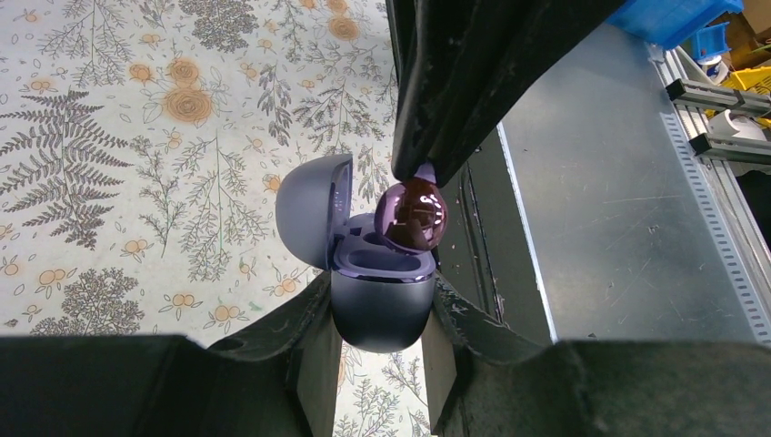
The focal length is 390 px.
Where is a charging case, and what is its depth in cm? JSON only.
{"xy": [381, 278], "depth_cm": 9.3}
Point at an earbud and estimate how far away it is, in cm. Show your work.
Location: (410, 213)
Opposite edges: (394, 185), (435, 246)
Size in the image = sqrt((435 - 394)^2 + (246 - 185)^2) = 73 px
Real size ≈ 1.9 cm
Distance = focal length * real size / size in the image = 390 * 1.9 / 73 = 10.2 cm
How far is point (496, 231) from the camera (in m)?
0.453
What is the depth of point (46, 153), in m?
0.335
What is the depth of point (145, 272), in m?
0.326
